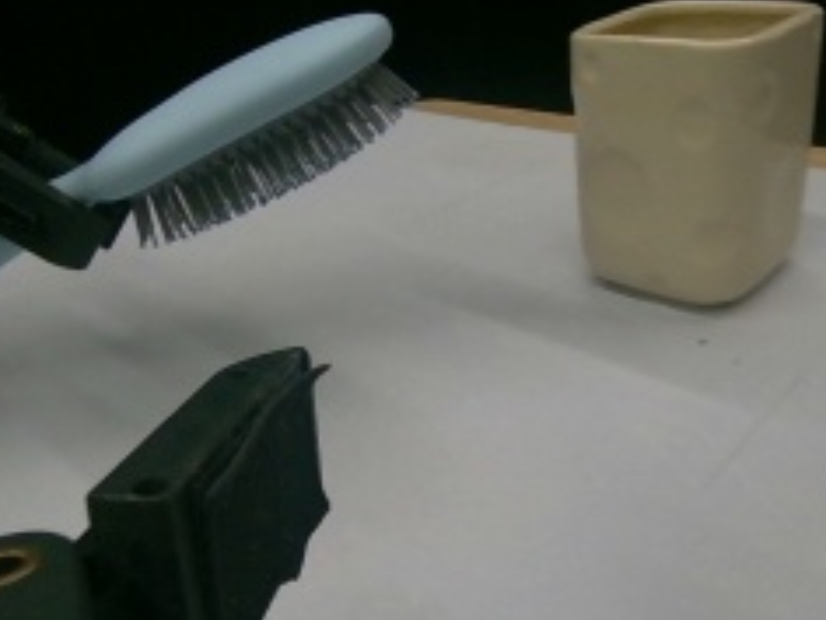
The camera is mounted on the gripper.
How wide does the hand have to open to take the cup? (Unit: millimeters) No need to be exact. Answer: ~91 millimeters.
Report the depth value at the brush. (Unit: millimeters) No need to be exact. Answer: ~253 millimeters.
